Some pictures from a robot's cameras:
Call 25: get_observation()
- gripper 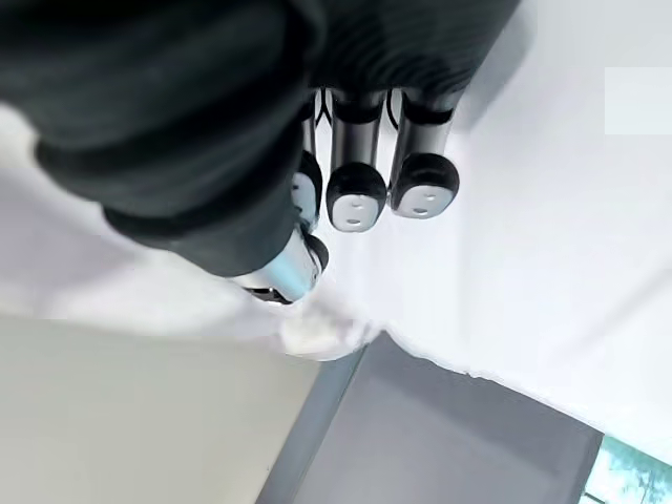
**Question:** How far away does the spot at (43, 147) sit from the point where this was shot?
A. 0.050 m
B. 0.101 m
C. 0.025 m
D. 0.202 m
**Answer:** A. 0.050 m

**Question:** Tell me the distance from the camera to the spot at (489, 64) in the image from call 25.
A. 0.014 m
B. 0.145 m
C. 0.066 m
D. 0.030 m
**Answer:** B. 0.145 m

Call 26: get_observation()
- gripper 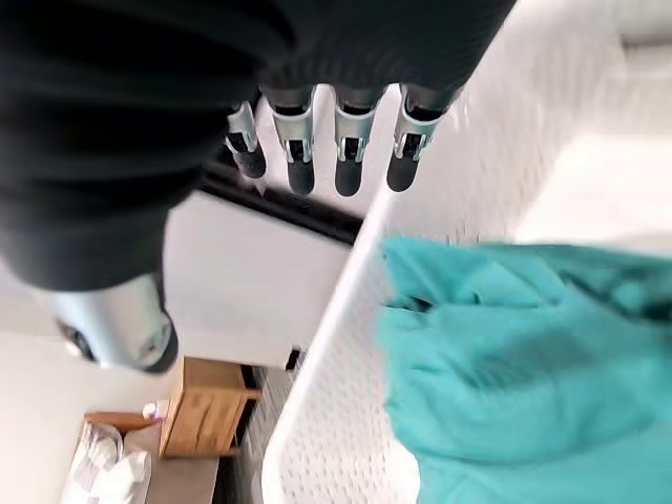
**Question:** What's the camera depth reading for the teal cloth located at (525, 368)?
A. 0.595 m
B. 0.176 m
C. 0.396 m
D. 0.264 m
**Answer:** B. 0.176 m

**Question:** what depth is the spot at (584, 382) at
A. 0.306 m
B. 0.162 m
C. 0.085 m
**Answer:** B. 0.162 m

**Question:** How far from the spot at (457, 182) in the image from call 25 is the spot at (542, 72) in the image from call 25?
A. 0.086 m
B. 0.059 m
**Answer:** A. 0.086 m

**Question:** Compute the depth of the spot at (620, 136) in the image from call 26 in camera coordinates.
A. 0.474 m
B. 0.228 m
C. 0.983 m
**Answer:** B. 0.228 m

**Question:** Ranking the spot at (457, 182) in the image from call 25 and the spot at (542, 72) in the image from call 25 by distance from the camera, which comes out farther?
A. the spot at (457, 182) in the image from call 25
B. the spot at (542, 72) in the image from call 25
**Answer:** B. the spot at (542, 72) in the image from call 25

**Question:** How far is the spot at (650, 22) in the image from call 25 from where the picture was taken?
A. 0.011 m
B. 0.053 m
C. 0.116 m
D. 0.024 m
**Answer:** C. 0.116 m

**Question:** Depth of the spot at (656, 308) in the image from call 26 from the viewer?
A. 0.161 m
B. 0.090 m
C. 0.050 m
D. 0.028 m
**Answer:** A. 0.161 m

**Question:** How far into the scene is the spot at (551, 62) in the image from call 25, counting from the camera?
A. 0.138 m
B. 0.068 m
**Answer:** A. 0.138 m

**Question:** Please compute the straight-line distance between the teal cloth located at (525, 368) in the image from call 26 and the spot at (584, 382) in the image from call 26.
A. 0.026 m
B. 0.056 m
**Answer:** A. 0.026 m

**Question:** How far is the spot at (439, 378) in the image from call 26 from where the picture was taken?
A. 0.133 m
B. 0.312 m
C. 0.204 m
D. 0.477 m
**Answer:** C. 0.204 m

